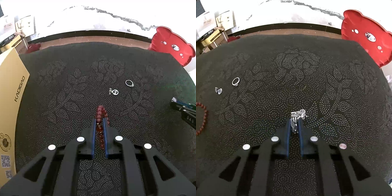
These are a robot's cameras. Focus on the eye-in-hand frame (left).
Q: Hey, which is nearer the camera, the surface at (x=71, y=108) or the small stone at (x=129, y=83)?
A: Looks like the surface at (x=71, y=108).
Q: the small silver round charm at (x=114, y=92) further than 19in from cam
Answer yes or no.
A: No
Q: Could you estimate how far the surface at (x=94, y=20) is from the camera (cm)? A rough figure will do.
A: Roughly 101cm.
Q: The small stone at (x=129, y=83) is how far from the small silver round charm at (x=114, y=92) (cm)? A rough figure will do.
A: My estimate is 5cm.
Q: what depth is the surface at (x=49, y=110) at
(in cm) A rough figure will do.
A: About 17cm from the camera.
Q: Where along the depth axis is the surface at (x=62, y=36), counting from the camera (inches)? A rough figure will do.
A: It's roughly 46in from the lens.
